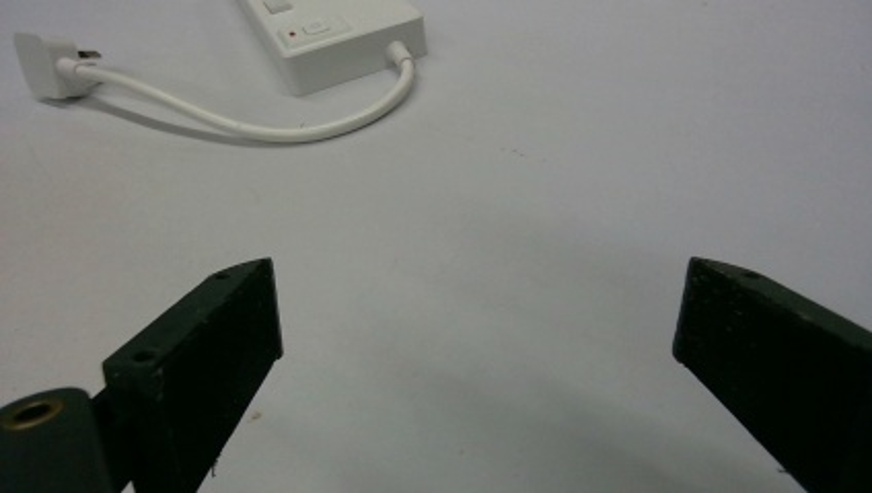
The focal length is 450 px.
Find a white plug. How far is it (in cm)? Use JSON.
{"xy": [40, 50], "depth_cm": 25.9}
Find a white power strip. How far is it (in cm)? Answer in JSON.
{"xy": [325, 35], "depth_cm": 24.9}
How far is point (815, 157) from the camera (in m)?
0.184
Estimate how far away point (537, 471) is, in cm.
11.6
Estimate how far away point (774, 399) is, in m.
0.074
